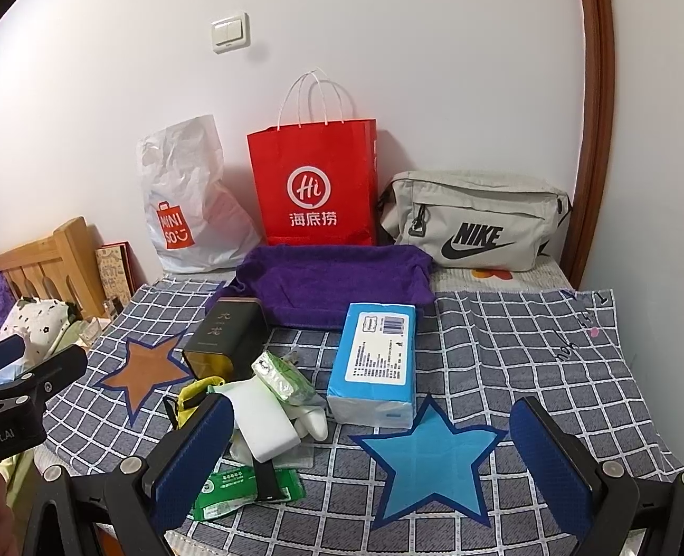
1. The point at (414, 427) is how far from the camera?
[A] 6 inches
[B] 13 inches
[B] 13 inches
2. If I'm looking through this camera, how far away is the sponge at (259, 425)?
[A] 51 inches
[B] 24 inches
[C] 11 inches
[C] 11 inches
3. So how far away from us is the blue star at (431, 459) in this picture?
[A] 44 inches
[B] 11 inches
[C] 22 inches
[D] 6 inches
[B] 11 inches
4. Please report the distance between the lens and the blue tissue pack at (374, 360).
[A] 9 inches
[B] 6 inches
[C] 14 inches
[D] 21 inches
[C] 14 inches
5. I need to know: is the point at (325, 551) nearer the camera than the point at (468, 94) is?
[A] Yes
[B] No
[A] Yes
